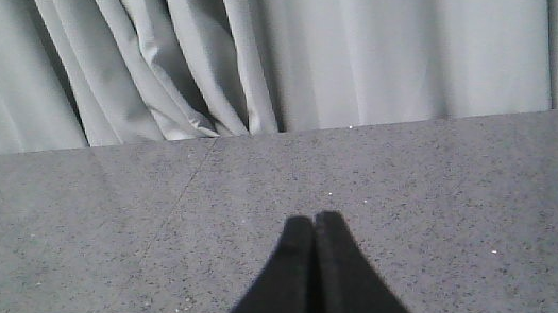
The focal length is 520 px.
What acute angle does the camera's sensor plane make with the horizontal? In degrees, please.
60

